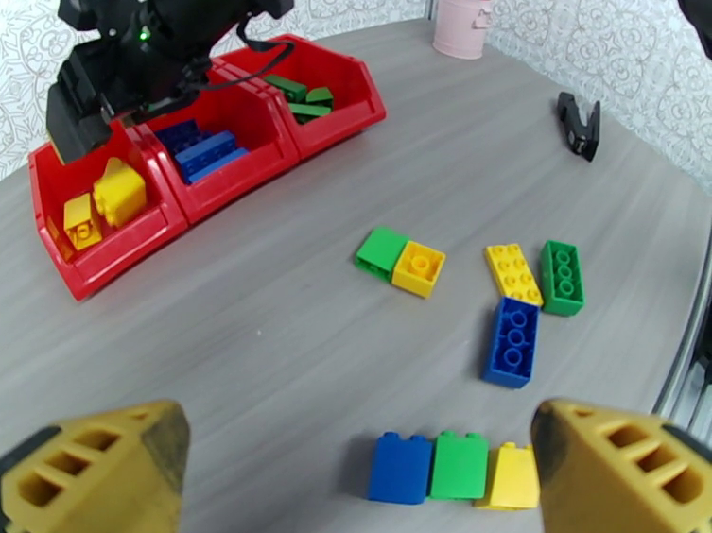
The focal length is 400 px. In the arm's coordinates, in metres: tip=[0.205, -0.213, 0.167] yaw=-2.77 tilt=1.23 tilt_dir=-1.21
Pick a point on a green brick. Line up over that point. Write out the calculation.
Green brick: at (564, 292)
Spot straight below the gripper: (342, 493)
Gap right in the picture ~ 0.178 m
Gap up in the picture ~ 0.138 m
Picture right, in the arm's axes = (cos(yaw), sin(yaw)) = (cos(-2.77), sin(-2.77)) = (-0.932, -0.363)
Picture up, in the arm's axes = (-sin(yaw), cos(yaw)) = (0.363, -0.932)
Move = gap right * picture right + gap up * picture up = 0.178 * (-0.932, -0.363) + 0.138 * (0.363, -0.932) = (-0.116, -0.193) m
Goal = tip + move = (0.205, -0.213) + (-0.116, -0.193) = (0.089, -0.406) m
Length of the move = sqrt((-0.116)**2 + (-0.193)**2) = 0.225 m
Lined up to begin with (within 0.02 m)? 0.225 >= 0.02, so no
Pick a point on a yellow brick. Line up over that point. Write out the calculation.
Yellow brick: at (508, 264)
Spot straight below the gripper: (342, 493)
Gap right in the picture ~ 0.138 m
Gap up in the picture ~ 0.174 m
Picture right, in the arm's axes = (cos(yaw), sin(yaw)) = (cos(-2.77), sin(-2.77)) = (-0.932, -0.363)
Picture up, in the arm's axes = (-sin(yaw), cos(yaw)) = (0.363, -0.932)
Move = gap right * picture right + gap up * picture up = 0.138 * (-0.932, -0.363) + 0.174 * (0.363, -0.932) = (-0.065, -0.212) m
Goal = tip + move = (0.205, -0.213) + (-0.065, -0.212) = (0.140, -0.425) m
Length of the move = sqrt((-0.065)**2 + (-0.212)**2) = 0.222 m
Lined up to begin with (within 0.02 m)? 0.222 >= 0.02, so no
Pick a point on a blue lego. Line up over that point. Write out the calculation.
Blue lego: at (400, 472)
Spot straight below the gripper: (342, 493)
Gap right in the picture ~ 0.031 m
Gap up in the picture ~ 0.009 m
Picture right, in the arm's axes = (cos(yaw), sin(yaw)) = (cos(-2.77), sin(-2.77)) = (-0.932, -0.363)
Picture up, in the arm's axes = (-sin(yaw), cos(yaw)) = (0.363, -0.932)
Move = gap right * picture right + gap up * picture up = 0.031 * (-0.932, -0.363) + 0.009 * (0.363, -0.932) = (-0.026, -0.020) m
Goal = tip + move = (0.205, -0.213) + (-0.026, -0.020) = (0.179, -0.233) m
Length of the move = sqrt((-0.026)**2 + (-0.020)**2) = 0.033 m
Lined up to begin with (within 0.02 m)? 0.033 >= 0.02, so no
